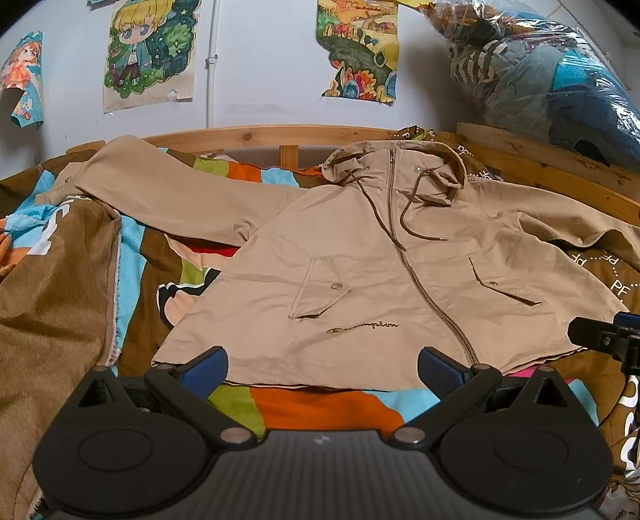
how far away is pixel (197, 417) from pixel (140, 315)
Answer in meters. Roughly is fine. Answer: approx. 0.26 m
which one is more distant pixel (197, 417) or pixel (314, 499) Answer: pixel (197, 417)
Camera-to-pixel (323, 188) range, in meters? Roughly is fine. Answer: approx. 0.61 m
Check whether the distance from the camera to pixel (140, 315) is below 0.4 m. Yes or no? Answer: yes
